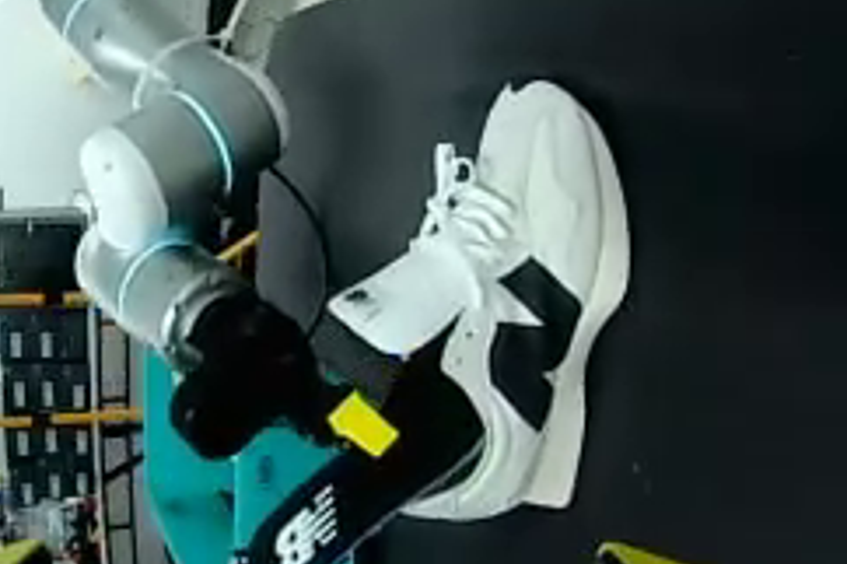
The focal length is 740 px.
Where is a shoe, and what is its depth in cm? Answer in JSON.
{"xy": [526, 218], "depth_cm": 42.7}
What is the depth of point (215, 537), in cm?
94.3
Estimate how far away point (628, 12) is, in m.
0.41
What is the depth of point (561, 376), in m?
0.45
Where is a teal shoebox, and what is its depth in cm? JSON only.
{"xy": [208, 506], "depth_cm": 102.4}
